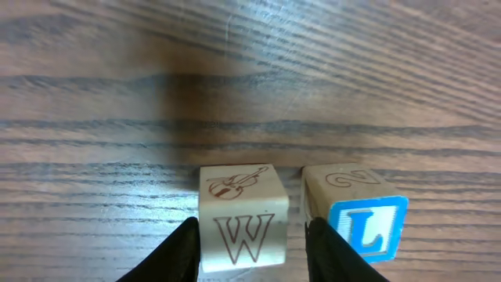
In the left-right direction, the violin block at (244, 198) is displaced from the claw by 1 millimetre to the left.
